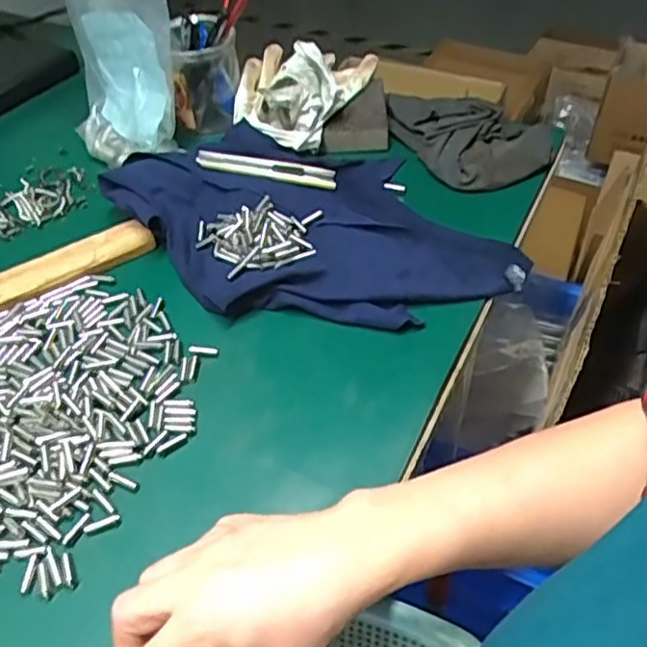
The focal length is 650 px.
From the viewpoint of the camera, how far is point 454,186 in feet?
1.98

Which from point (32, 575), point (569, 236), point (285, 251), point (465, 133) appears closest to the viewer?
point (32, 575)

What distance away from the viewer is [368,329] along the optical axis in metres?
0.49

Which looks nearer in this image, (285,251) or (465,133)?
(285,251)

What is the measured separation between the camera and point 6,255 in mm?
569

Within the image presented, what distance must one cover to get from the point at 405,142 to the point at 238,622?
1.638 ft

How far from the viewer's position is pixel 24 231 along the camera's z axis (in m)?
0.59

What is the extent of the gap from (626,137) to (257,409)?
4.027 ft

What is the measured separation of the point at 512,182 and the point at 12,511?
0.47m

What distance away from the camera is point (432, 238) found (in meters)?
0.56

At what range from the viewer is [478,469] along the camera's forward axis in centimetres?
34.8

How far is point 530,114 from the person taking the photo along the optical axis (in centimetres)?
161.4

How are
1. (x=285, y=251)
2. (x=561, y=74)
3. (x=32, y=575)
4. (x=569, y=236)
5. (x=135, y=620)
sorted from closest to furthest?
(x=135, y=620), (x=32, y=575), (x=285, y=251), (x=569, y=236), (x=561, y=74)

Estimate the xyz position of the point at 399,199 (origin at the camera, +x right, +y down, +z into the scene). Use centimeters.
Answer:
(6.9, -11.3, 59.6)

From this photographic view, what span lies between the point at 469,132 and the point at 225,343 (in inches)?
12.39

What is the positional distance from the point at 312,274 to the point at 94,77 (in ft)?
1.14

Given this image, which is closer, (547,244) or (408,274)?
(408,274)

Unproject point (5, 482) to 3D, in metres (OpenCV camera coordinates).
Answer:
(-0.200, 0.100, 0.410)

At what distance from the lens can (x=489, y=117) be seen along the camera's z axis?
0.63 meters

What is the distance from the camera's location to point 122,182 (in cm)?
56.5

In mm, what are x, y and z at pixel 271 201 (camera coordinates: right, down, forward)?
(-45, -106, 566)

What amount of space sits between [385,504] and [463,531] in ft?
0.13

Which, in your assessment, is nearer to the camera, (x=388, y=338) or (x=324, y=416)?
(x=324, y=416)
